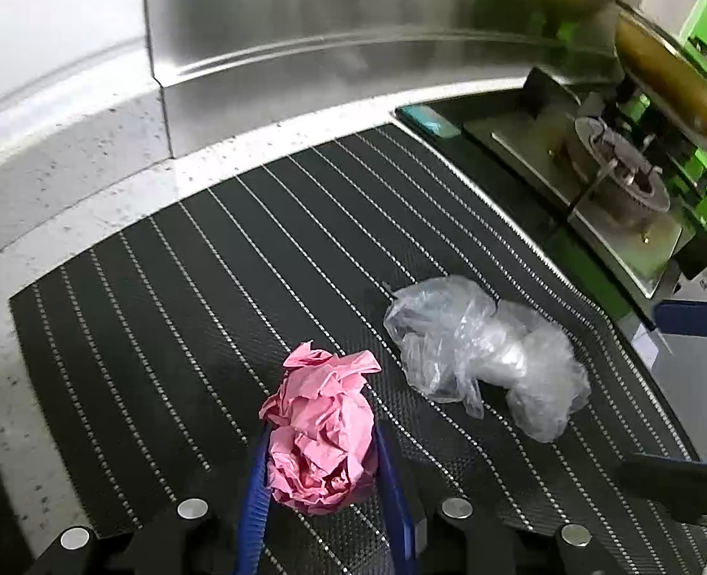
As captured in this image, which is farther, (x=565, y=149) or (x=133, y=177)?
(x=565, y=149)

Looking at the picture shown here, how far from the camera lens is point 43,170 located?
0.173 m

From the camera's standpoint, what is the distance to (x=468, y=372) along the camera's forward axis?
15.9cm

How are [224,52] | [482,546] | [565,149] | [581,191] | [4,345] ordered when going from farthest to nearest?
1. [565,149]
2. [581,191]
3. [224,52]
4. [4,345]
5. [482,546]

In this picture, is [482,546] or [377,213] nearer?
[482,546]

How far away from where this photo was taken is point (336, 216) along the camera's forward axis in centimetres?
23.5

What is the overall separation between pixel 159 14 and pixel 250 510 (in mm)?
240

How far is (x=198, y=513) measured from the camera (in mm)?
69

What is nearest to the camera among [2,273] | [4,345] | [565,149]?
[4,345]

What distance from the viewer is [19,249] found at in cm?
18.2

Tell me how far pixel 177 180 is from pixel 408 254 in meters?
0.152

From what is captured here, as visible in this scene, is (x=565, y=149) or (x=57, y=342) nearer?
(x=57, y=342)

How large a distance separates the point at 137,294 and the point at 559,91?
0.389m

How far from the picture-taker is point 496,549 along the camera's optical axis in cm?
6.1

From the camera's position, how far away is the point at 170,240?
0.205 meters

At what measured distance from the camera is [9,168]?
0.154m

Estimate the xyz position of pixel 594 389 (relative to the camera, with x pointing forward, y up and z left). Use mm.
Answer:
(207, -58, -150)

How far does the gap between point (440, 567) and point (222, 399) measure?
127 mm

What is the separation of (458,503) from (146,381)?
0.146 metres

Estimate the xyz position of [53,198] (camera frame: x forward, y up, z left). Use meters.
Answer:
(0.190, 0.062, 0.182)

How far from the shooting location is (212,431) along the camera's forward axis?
0.155 metres

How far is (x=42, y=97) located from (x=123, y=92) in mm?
50

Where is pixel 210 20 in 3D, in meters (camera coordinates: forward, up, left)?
(0.190, 0.165, 0.081)
